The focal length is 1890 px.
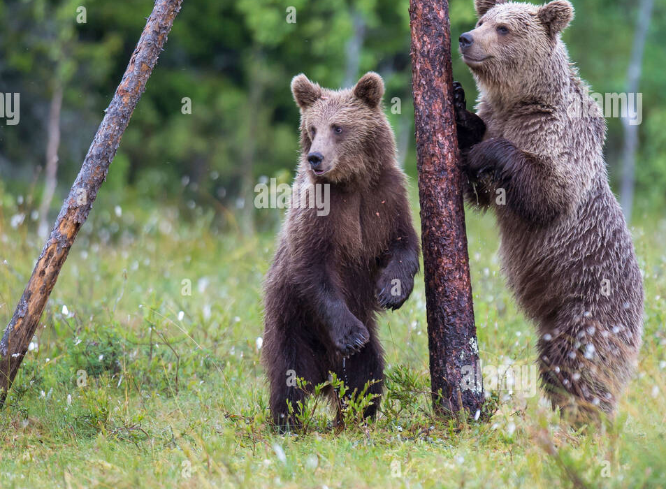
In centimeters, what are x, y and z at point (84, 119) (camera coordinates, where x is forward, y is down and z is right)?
(3249, -217, -430)

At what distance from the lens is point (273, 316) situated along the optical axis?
1177 cm

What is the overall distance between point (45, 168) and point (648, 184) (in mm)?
19173

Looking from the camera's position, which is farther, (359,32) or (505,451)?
(359,32)

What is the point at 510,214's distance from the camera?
12.0 meters

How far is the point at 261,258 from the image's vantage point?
17.0 meters

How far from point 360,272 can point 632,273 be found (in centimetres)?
178

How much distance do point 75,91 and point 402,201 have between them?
19.6 meters

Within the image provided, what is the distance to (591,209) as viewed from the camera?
11959mm

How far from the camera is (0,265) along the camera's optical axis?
16.2 m

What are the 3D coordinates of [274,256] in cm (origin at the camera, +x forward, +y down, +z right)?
(1253, 8, -39)

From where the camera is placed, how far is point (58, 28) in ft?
93.4

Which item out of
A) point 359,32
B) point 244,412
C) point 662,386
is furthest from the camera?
point 359,32

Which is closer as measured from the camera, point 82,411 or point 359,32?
point 82,411

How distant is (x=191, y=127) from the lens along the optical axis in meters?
36.6

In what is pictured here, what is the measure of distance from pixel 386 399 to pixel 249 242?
28.0 feet

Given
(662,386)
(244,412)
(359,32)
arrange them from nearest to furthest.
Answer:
(662,386) < (244,412) < (359,32)

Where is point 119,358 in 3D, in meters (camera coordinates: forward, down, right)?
(13.21, 0.80, -1.49)

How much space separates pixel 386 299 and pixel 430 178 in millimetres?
747

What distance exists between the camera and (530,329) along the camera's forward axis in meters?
14.9

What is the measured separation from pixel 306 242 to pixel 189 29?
70.8ft

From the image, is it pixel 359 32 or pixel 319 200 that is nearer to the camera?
pixel 319 200

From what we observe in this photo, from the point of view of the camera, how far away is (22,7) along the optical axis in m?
30.4
